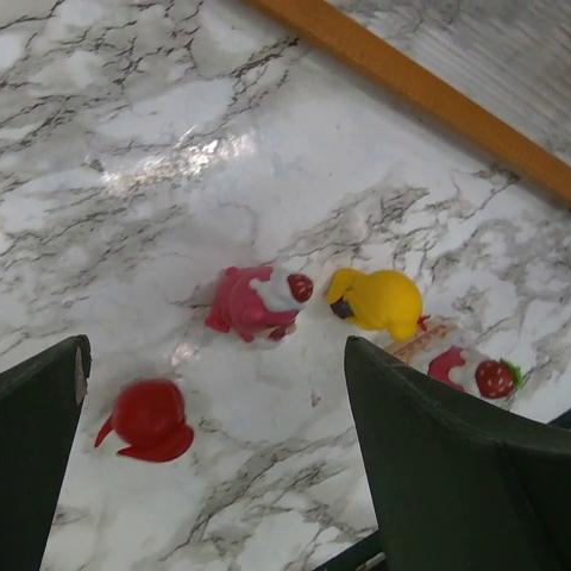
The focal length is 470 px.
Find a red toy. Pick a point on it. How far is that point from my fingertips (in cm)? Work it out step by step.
Where the fingertips would meet: at (215, 350), depth ≈ 14.9 cm
Red toy: at (149, 411), depth ≈ 20.3 cm
Ahead = object depth − fingertip depth = 20.3 − 14.9 = 5.4 cm
Right of the fingertips ≈ -3.1 cm
Down from the fingertips ≈ 3.3 cm
Total distance = √(ahead² + right² + down²) = √(5.4² + (-3.1)² + 3.3²) = 7.0 cm
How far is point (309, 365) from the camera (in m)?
0.28
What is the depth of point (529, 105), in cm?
33.0
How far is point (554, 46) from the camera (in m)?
0.33
